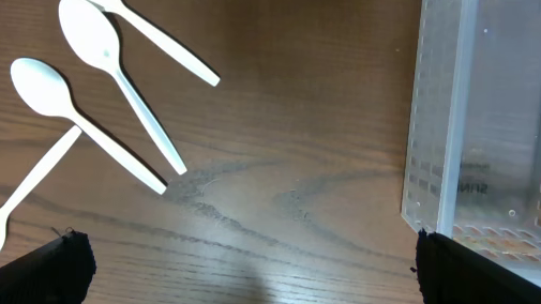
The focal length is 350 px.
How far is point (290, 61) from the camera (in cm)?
28.4
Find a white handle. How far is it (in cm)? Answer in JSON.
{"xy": [151, 123], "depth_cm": 28.9}
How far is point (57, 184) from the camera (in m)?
0.296
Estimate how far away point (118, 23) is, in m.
0.287
